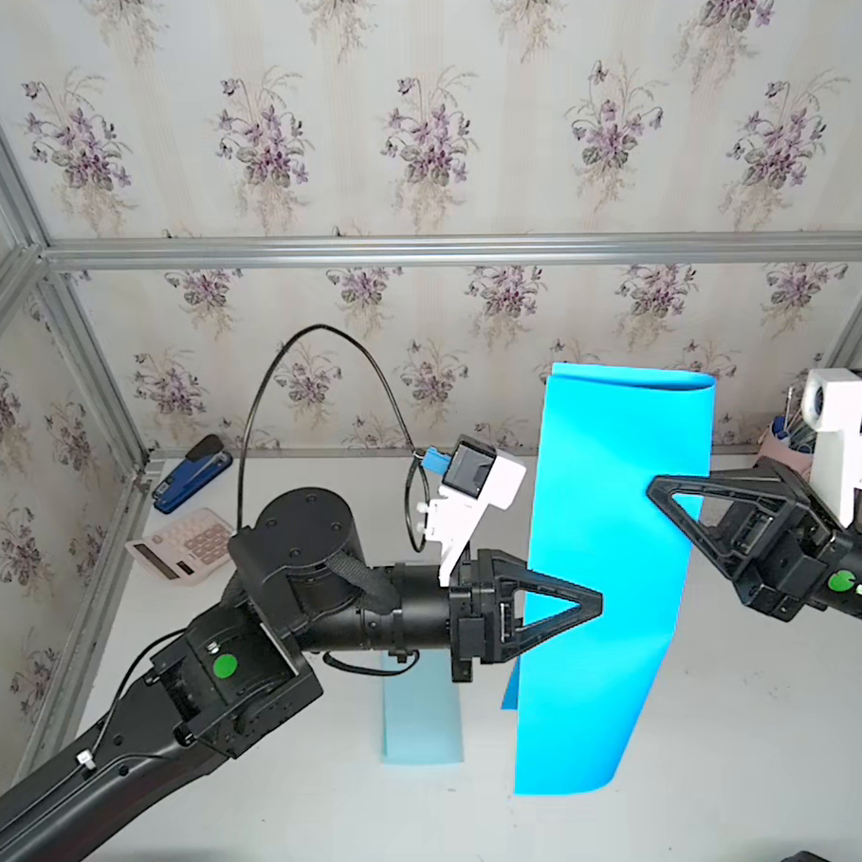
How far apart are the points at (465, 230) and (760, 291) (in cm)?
46.0
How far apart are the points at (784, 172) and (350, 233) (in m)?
0.591
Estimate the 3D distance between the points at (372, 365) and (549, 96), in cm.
62.0
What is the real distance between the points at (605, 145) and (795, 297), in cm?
39.2
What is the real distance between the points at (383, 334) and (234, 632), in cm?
75.3
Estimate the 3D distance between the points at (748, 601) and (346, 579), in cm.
23.8
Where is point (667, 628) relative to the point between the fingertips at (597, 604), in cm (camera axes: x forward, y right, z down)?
-0.2, 4.6, 1.6
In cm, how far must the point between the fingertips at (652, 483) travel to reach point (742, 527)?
6.0
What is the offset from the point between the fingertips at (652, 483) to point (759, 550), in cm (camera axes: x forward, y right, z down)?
-1.0, 6.2, 4.2
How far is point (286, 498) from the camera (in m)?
0.407
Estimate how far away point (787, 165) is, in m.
0.913
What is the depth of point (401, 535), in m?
0.433
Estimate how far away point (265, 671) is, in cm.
42.1
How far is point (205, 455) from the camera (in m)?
1.168
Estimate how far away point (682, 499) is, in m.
0.434
